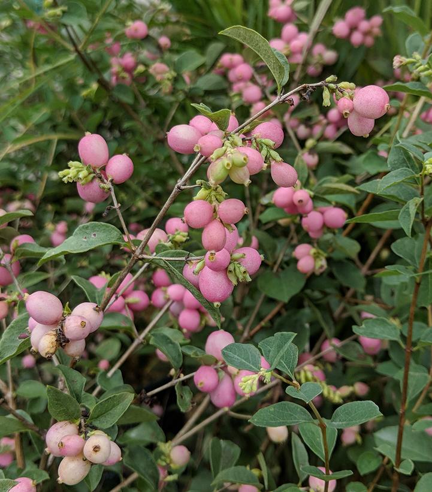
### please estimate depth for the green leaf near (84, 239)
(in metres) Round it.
0.23 m

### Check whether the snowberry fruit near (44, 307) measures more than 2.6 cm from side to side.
no

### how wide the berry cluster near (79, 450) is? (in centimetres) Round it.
2 cm

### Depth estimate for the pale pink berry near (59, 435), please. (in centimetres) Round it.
23 cm

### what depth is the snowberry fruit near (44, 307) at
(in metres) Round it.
0.23 m

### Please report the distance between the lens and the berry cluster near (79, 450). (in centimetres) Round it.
23 cm

